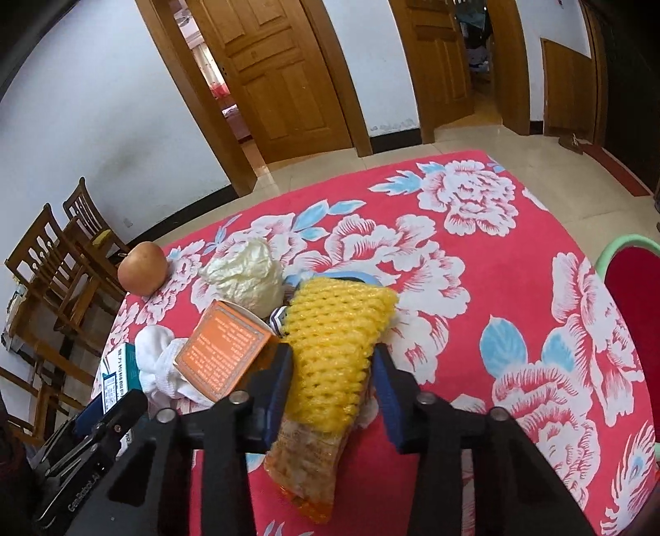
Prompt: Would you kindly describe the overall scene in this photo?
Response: A table with a floral cloth stands in a tiled room, with a small group of assorted items gathered on it and dark gripper jaws reaching in from the bottom. Behind it are pale walls, brown doors and some wooden chairs.

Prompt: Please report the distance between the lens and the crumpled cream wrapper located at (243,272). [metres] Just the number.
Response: 0.145

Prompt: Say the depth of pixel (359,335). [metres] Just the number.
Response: 0.116

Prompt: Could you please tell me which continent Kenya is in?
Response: Africa

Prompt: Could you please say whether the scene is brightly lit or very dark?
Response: Brightly lit

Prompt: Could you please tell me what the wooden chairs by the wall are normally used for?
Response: Sitting on

